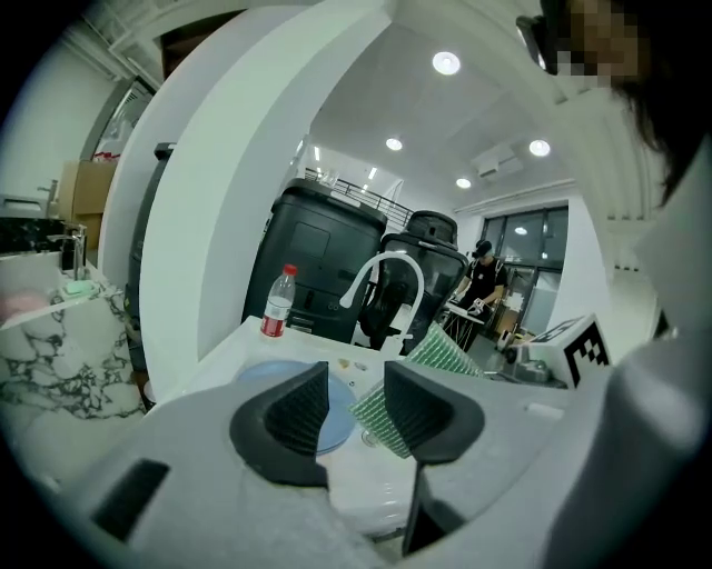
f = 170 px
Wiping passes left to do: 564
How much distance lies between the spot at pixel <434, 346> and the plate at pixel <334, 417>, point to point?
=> roughly 278 mm
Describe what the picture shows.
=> A fisheye view past a gripper's two dark jaws shows a white sink area with a faucet, a blue plate, a green-and-white cloth and a red-capped bottle, with large black cases and a person at work in the background.
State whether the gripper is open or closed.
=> Open
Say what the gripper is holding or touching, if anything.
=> The gripper doesn't appear to be holding anything between its jaws.
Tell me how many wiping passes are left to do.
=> 564 passes
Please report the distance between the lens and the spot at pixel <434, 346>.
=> roughly 141 mm
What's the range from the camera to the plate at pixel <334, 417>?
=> roughly 280 mm
